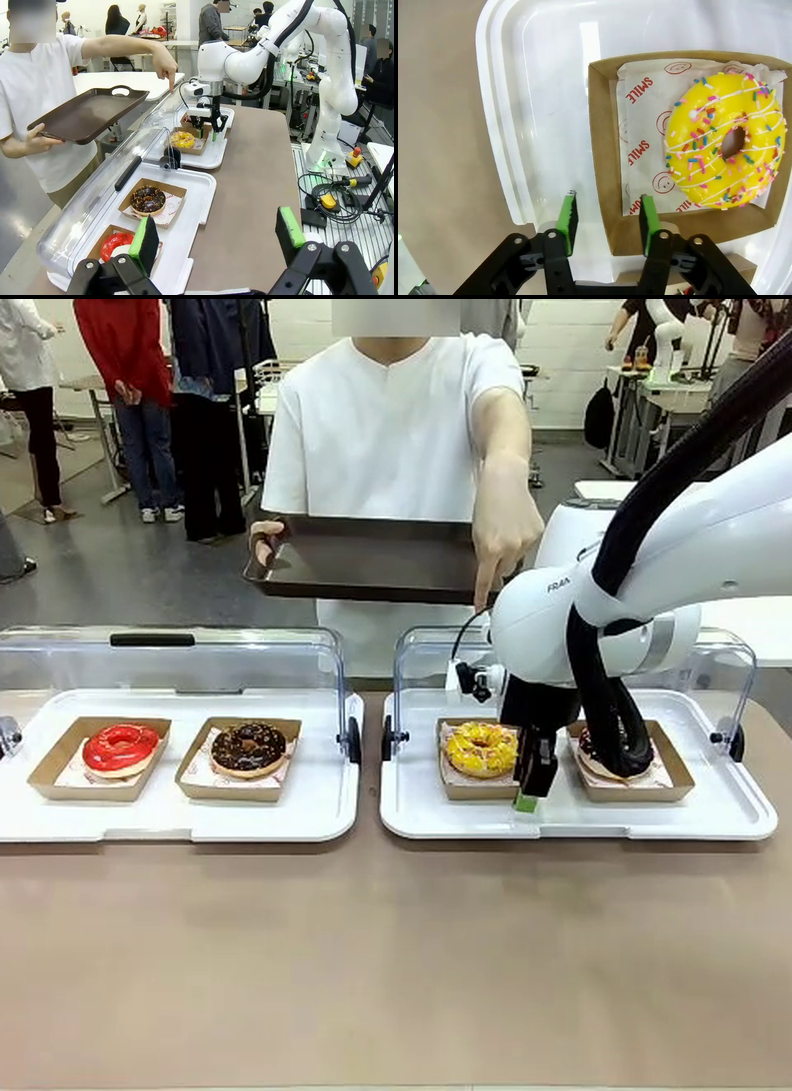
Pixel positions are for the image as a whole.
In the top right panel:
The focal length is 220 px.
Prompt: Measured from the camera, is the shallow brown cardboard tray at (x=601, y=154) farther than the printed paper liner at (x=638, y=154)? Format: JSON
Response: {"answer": false}

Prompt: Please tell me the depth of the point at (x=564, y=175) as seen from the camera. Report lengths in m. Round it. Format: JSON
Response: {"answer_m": 0.17}

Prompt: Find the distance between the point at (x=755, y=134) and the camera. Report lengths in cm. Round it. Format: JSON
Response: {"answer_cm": 12}

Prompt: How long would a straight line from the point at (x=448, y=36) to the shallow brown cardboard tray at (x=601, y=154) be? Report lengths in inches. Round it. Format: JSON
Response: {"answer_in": 7}

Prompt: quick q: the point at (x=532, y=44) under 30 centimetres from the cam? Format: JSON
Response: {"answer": true}

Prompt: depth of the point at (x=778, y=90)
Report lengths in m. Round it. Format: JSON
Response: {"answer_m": 0.12}

